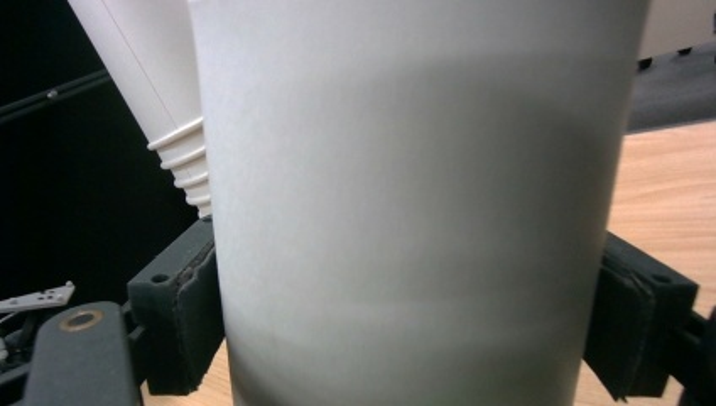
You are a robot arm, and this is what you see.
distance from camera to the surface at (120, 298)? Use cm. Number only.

126.5

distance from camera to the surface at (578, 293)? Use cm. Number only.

6.2

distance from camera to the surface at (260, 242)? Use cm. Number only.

5.8

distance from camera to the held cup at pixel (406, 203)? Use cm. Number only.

5.0

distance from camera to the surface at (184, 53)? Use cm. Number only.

21.7

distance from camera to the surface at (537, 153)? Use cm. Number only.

5.0

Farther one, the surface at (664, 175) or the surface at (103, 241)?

surface at (103, 241)

